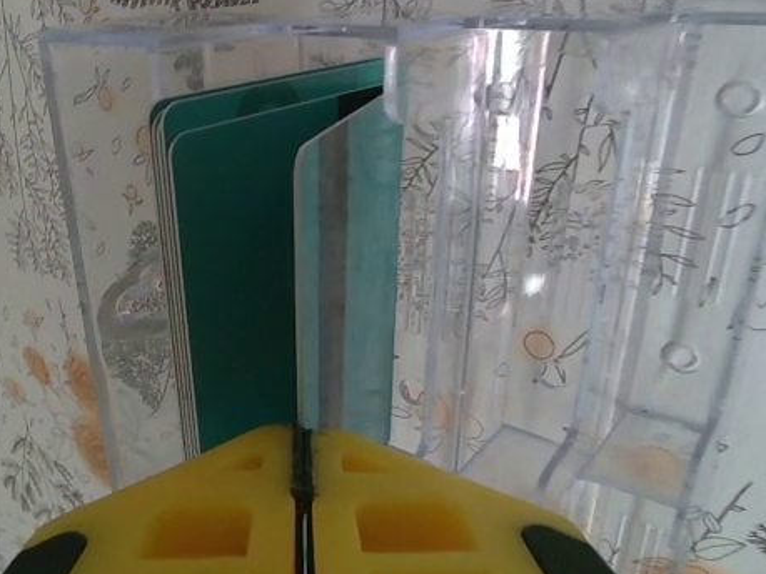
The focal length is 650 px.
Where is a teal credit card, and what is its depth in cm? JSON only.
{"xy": [231, 169], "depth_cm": 9.5}
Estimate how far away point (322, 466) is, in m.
0.076
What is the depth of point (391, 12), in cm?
16.7
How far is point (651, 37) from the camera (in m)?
0.137
